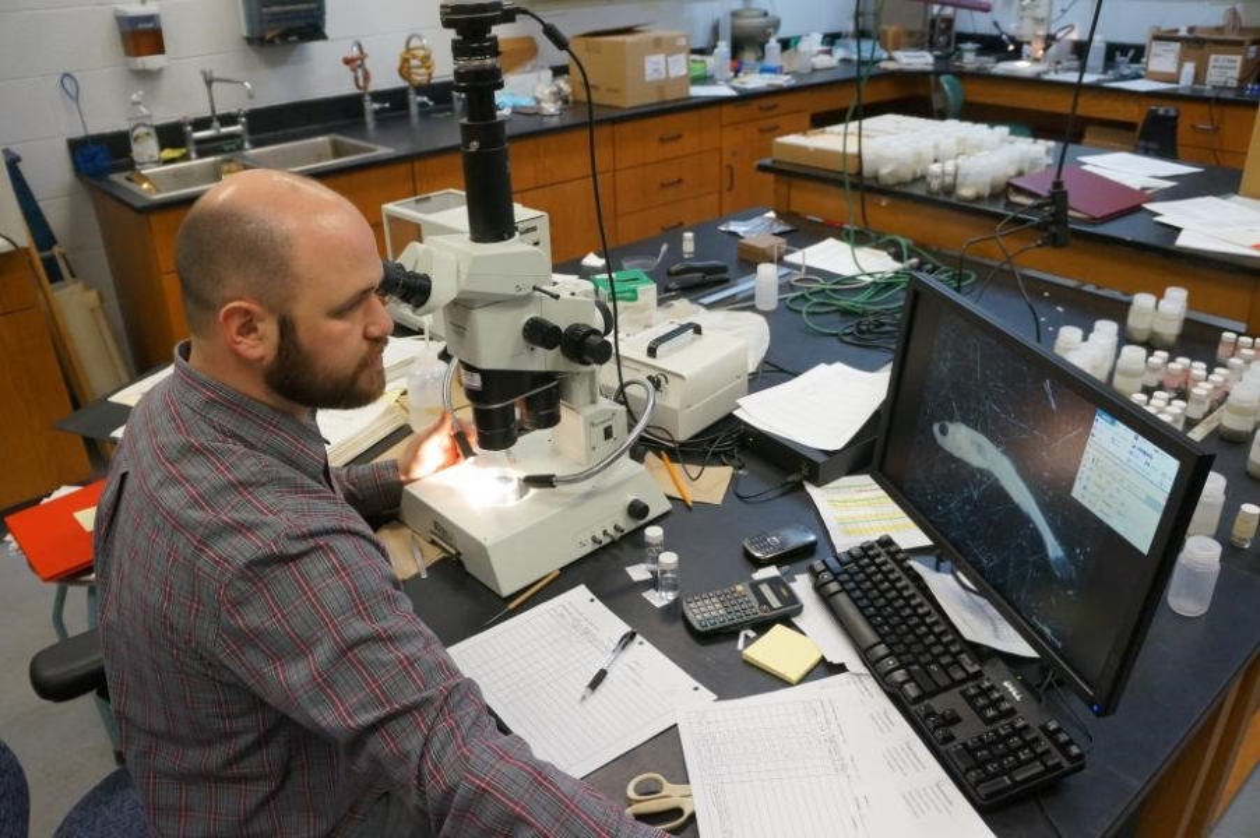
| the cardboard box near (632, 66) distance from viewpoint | 3.9 m |
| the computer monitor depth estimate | 1.4 m |
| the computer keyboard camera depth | 1.5 m |
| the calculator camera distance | 1.6 m |
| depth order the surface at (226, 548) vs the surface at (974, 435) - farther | The surface at (974, 435) |
